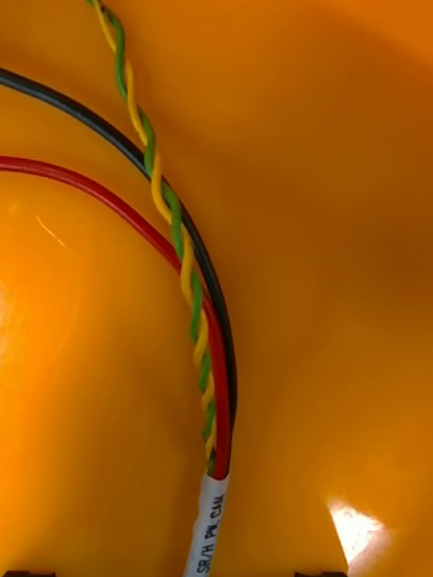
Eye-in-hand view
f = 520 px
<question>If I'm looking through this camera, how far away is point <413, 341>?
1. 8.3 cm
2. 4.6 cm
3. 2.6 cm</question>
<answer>1.</answer>
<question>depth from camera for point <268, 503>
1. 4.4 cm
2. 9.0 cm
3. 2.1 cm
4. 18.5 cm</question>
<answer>2.</answer>
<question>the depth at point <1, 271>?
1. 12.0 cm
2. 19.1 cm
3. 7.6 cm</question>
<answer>3.</answer>
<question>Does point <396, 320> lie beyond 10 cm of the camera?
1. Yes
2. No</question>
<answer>2.</answer>
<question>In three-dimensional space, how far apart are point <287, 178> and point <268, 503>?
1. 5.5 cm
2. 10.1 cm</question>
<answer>1.</answer>
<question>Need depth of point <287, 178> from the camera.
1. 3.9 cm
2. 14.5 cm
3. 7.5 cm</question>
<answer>3.</answer>
